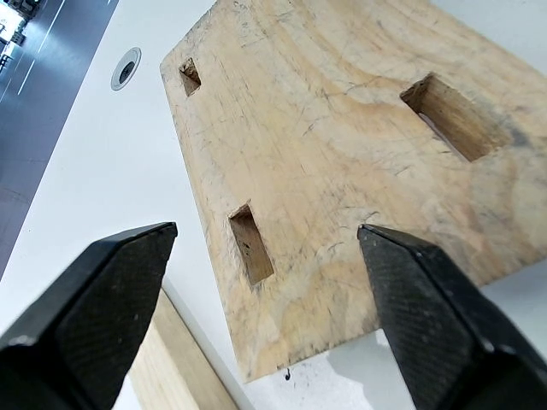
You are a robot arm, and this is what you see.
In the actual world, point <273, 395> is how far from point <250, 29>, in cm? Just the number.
19.5
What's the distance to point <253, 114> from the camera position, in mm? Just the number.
133
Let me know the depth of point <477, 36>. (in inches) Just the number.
3.9
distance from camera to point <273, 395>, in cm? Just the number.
12.2
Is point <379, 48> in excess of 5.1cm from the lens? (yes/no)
Yes.
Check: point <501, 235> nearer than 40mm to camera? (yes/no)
No.
